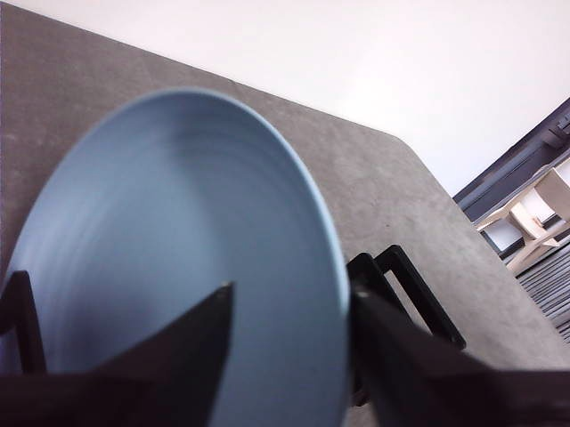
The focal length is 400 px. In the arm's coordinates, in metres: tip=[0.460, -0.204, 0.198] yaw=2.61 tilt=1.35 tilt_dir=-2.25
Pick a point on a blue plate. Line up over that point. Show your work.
Blue plate: pixel (179, 268)
Where the gripper would land: below the picture
Offset right in the picture ≈ -0.024 m
Offset up in the picture ≈ 0.055 m
Picture right, in the arm's axes = (cos(yaw), sin(yaw)) = (cos(2.61), sin(2.61)) = (-0.862, 0.507)
Picture up, in the arm's axes = (-sin(yaw), cos(yaw)) = (-0.507, -0.862)
Move = offset right × picture right + offset up × picture up = -0.024 × (-0.862, 0.507) + 0.055 × (-0.507, -0.862) = (-0.007, -0.060) m
Target = tip + move = (0.460, -0.204) + (-0.007, -0.060) = (0.453, -0.264) m
Distance to move = √((-0.007)² + (-0.060)²) = 0.060 m
Lined up before moving (within 0.02 m)? 0.060 ≥ 0.02, so no
